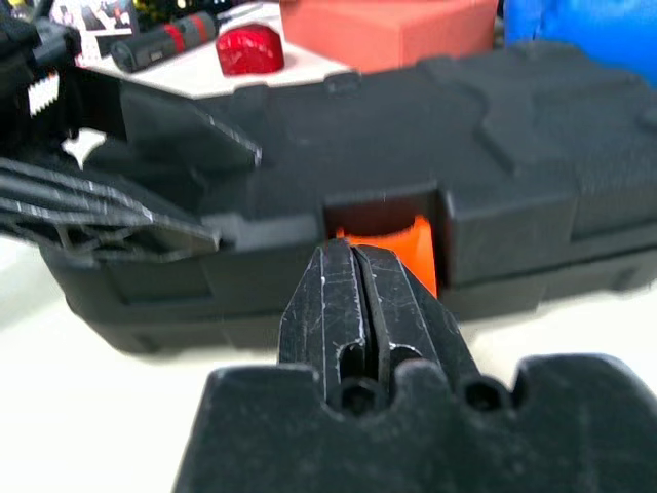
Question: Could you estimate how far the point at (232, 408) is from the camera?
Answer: About 4.9 centimetres

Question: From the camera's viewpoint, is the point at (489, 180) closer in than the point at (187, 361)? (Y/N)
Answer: Y

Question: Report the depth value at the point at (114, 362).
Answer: About 16.5 centimetres

